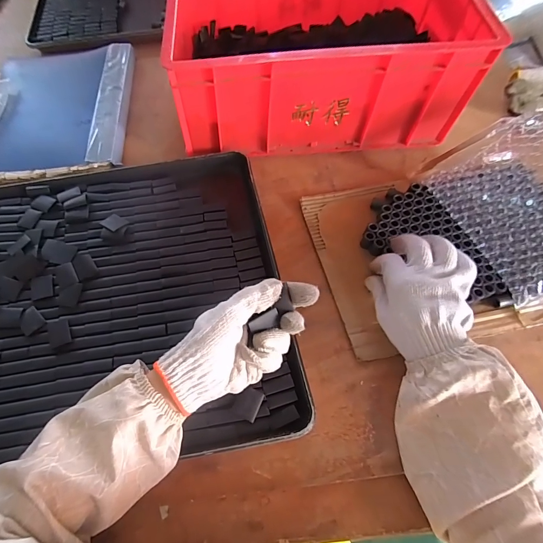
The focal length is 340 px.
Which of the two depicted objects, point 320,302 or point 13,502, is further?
point 320,302

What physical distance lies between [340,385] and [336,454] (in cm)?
6.9

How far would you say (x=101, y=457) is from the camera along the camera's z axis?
248 mm

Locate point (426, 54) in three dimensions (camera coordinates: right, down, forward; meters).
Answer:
(0.174, -0.249, 0.435)

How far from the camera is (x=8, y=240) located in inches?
16.48

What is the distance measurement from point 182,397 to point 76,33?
0.78 metres

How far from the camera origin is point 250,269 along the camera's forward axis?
420 mm

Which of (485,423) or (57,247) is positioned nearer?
(485,423)

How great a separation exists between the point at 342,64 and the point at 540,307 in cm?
35.5

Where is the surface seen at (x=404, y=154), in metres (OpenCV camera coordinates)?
(0.197, -0.174, 0.557)

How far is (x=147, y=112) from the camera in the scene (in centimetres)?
59.2

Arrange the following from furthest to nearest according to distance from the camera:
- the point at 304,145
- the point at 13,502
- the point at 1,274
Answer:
the point at 304,145
the point at 1,274
the point at 13,502

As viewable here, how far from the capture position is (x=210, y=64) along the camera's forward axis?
0.41 m

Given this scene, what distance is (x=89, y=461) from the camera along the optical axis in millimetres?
246

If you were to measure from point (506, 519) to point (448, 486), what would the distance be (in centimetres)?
4.3

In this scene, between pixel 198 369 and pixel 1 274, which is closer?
pixel 198 369

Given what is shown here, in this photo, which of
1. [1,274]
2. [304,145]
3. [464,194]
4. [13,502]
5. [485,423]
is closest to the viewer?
[13,502]

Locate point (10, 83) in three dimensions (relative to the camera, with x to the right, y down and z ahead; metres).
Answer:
(-0.467, -0.334, 0.571)

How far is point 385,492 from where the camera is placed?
33.2 centimetres

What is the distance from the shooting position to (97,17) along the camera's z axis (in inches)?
27.93

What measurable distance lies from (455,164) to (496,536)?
1.343 ft

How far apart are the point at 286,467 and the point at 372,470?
8.4cm

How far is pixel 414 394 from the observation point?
1.066 feet
